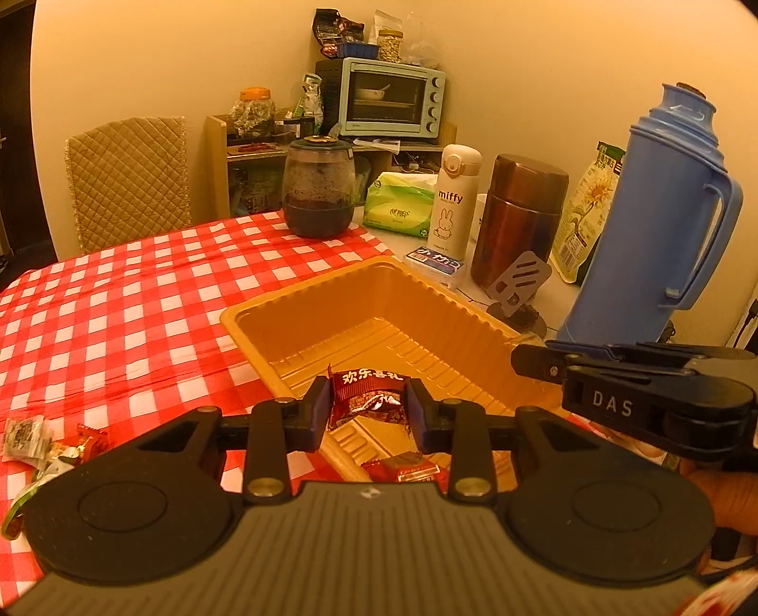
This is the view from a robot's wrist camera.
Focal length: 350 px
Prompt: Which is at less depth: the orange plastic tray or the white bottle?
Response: orange plastic tray

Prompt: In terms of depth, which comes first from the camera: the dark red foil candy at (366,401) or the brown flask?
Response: dark red foil candy

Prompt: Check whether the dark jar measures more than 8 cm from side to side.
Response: Yes.

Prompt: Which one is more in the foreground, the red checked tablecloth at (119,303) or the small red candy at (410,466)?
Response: small red candy

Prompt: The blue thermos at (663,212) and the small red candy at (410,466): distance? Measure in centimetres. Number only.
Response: 32.7

